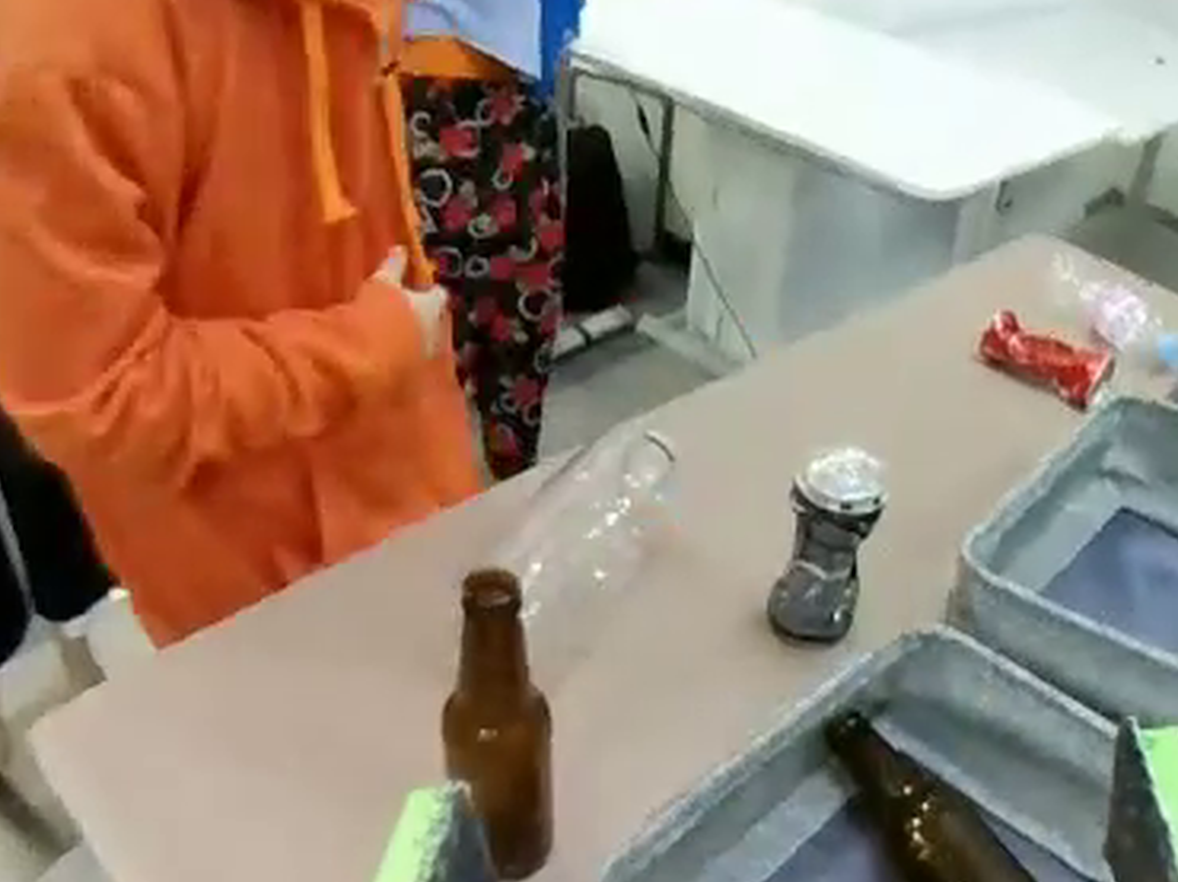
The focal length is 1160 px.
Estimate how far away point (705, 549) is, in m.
0.821
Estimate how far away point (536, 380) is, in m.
1.965
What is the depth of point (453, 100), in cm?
160.3
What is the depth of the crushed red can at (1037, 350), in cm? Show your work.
Actual size ≈ 12.3 cm
Edges: (987, 325), (1104, 383)
Size in the image = √((1104 - 987)² + (383 - 325)²) = 131 px
Distance = focal length × actual size / size in the image = 1160 × 12.3 / 131 = 108.9 cm
